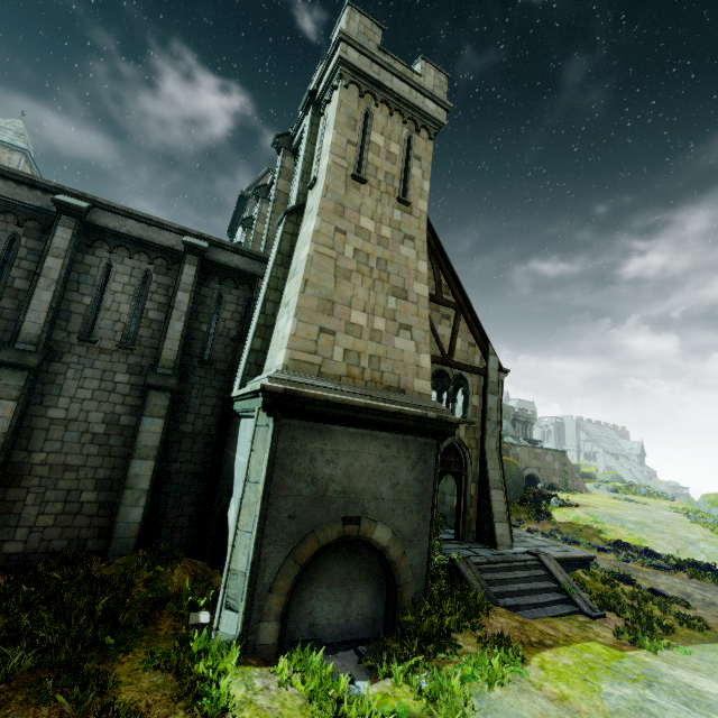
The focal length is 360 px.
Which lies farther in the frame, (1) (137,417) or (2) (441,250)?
(2) (441,250)

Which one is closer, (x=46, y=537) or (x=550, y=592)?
(x=46, y=537)

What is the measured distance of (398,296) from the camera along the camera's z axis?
1020 centimetres

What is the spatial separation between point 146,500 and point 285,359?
5.65 m

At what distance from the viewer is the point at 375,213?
10.4m

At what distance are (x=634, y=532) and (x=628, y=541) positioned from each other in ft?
7.44

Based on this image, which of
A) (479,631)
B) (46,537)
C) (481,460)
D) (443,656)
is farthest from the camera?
(481,460)

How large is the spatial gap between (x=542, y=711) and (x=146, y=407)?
10843 mm

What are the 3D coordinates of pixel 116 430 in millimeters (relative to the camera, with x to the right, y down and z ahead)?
(-6908, 2026, 10211)

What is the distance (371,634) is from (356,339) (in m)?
6.84

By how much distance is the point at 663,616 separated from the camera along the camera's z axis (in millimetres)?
11523

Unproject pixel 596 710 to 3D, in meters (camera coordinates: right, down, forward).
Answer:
(4.01, 5.95, 6.07)

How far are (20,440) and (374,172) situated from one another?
11974mm

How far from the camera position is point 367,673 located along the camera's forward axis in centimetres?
703

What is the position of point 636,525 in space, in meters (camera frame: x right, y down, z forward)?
(19.24, 11.54, 24.88)

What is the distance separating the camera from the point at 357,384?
894 centimetres

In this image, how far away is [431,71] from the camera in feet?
39.8

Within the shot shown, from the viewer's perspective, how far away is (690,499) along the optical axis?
47.3m

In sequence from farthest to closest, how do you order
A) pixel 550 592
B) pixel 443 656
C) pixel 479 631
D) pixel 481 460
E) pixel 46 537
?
pixel 481 460, pixel 550 592, pixel 46 537, pixel 479 631, pixel 443 656

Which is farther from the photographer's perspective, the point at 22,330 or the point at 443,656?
the point at 22,330

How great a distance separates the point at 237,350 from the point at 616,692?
1225cm

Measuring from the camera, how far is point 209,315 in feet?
39.3

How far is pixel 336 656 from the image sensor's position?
7.36 meters
